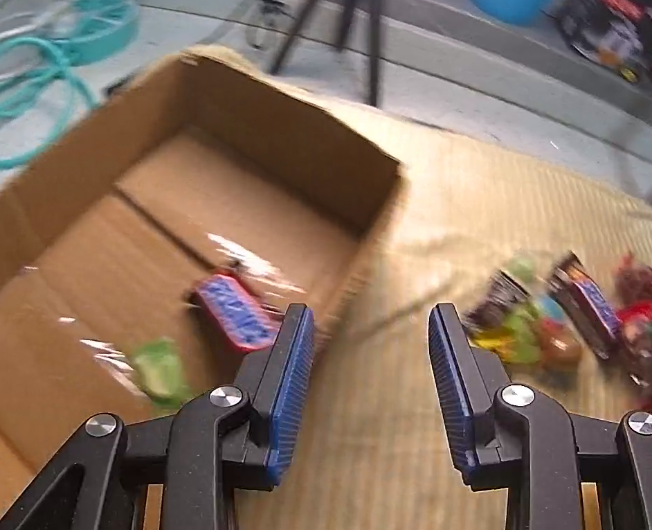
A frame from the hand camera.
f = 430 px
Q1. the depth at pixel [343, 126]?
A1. 0.228 m

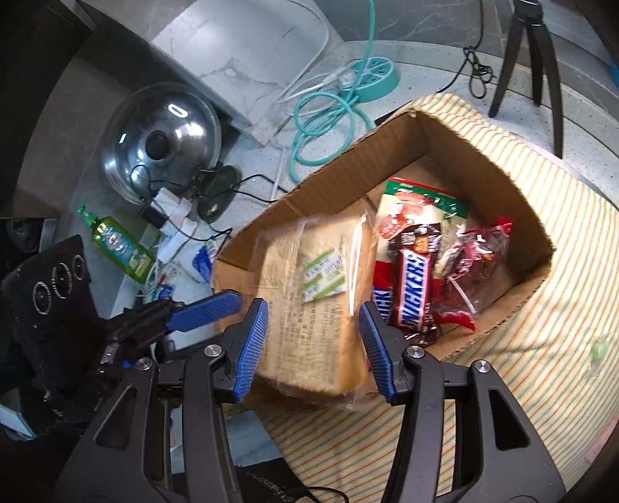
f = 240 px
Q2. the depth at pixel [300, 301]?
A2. 0.154 m

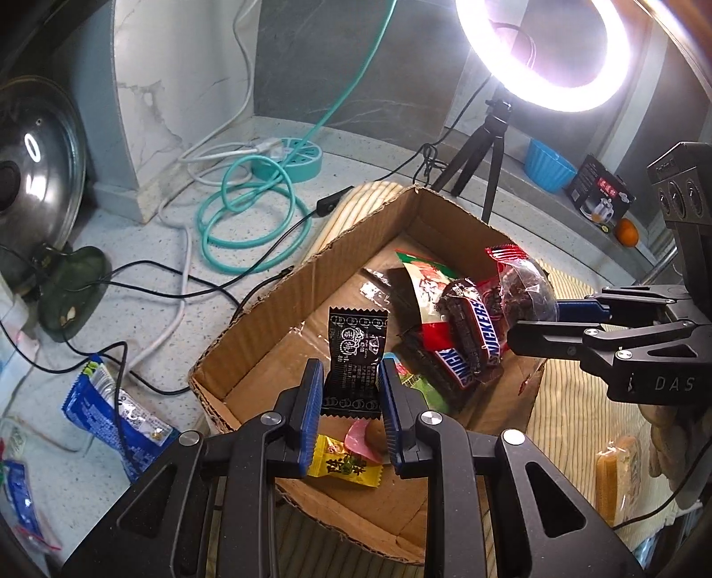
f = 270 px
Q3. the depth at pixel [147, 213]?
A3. 0.284 m

